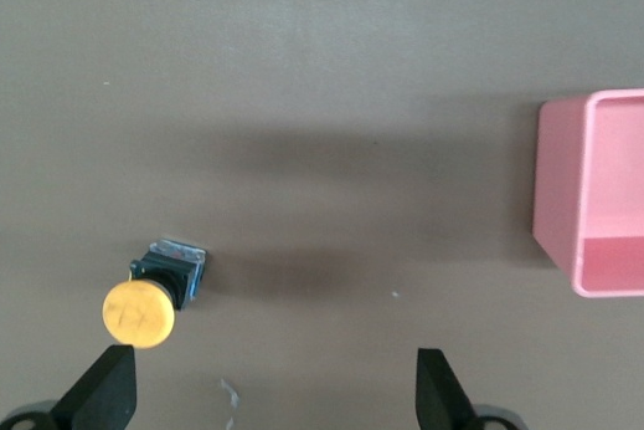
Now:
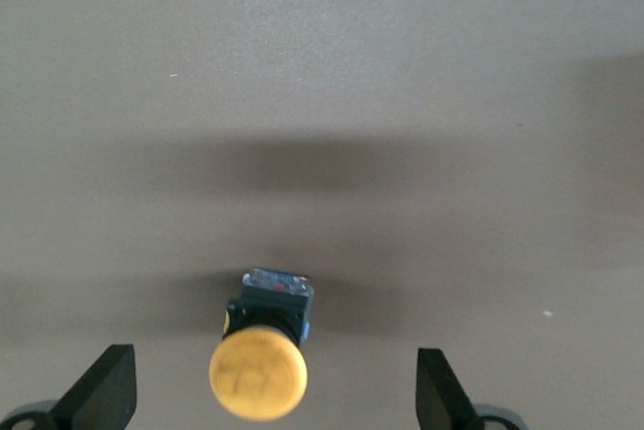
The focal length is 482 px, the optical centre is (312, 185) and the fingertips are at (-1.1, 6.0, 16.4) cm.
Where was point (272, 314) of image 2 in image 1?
[162, 273]
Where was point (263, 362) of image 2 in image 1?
[140, 304]
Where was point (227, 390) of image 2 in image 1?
[114, 323]
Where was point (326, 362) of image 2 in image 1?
[218, 319]
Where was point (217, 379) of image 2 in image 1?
[108, 315]
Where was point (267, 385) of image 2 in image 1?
[143, 322]
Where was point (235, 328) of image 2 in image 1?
[131, 281]
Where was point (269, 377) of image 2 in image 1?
[145, 315]
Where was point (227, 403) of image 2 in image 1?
[114, 332]
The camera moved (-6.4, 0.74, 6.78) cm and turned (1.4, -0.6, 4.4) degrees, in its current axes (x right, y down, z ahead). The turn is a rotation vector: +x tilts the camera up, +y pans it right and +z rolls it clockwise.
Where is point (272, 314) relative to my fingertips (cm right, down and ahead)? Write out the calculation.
Match in image 1: (162, 273)
Lens distortion: small
Without the rotation = (162, 273) rotated by (-1.4, 0.6, -4.4) degrees = (174, 296)
Disparity in x = 174 − 272 = -98 px
Pixels from centre = 174 − 312 = -138 px
Depth = (focal length × move right − pixels from centre × move ahead) ÷ disparity = (482 × (-6.4) − (-138) × 6.78) ÷ (-98) = (-3084.8 − (-935.64)) ÷ (-98) = -2149.16 ÷ (-98) = 21.9 cm
Right of the camera = (x − centre x) × depth ÷ focal length = (272 − 312) × 21.9 ÷ 482 = -1.8 cm
Down from the camera = (y − centre y) × depth ÷ focal length = (314 − 185) × 21.9 ÷ 482 = 5.9 cm
Offset = (right, down, depth) − fingertips = (-1.8, 5.9, 21.9) − (-1.1, 6.0, 16.4) = (-0.7, -0.1, 5.5) cm
Between the fingers? no
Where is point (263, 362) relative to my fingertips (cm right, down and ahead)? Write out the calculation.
Match in image 1: (140, 304)
Lens distortion: small
Without the rotation = (140, 304) rotated by (-1.4, 0.6, -4.4) degrees = (155, 329)
Disparity in x = 155 − 263 = -108 px
Pixels from centre = 155 − 312 = -157 px
Depth = (focal length × move right − pixels from centre × move ahead) ÷ disparity = (482 × (-6.4) − (-157) × 6.78) ÷ (-108) = (-3084.8 − (-1064.46)) ÷ (-108) = -2020.34 ÷ (-108) = 18.7 cm
Right of the camera = (x − centre x) × depth ÷ focal length = (263 − 312) × 18.7 ÷ 482 = -1.9 cm
Down from the camera = (y − centre y) × depth ÷ focal length = (362 − 185) × 18.7 ÷ 482 = 6.9 cm
Offset = (right, down, depth) − fingertips = (-1.9, 6.9, 18.7) − (-1.1, 6.0, 16.4) = (-0.8, 0.9, 2.3) cm
Between the fingers? no
